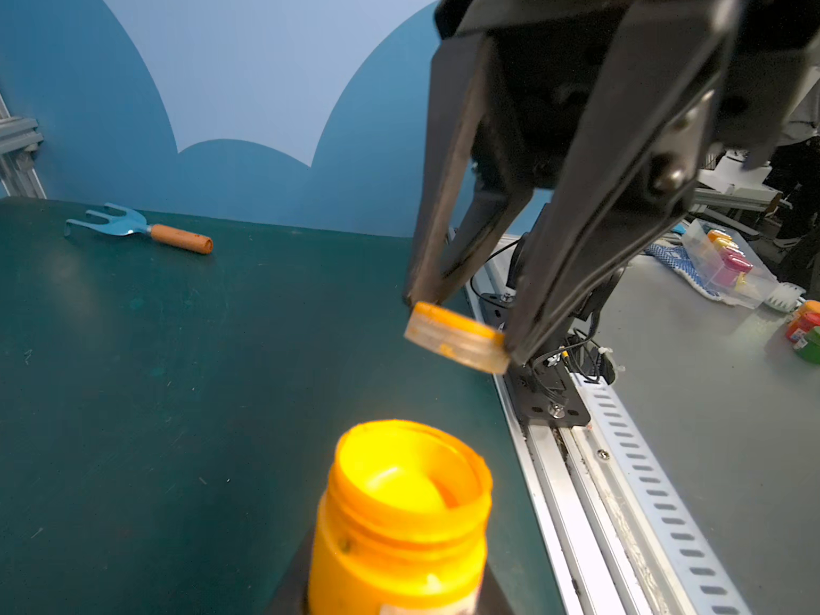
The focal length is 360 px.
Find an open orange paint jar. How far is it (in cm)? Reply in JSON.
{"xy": [403, 507], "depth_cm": 6.2}
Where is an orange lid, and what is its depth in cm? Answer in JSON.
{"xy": [456, 338], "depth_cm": 10.8}
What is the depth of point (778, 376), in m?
0.45
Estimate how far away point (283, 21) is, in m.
0.45
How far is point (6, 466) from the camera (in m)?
0.25
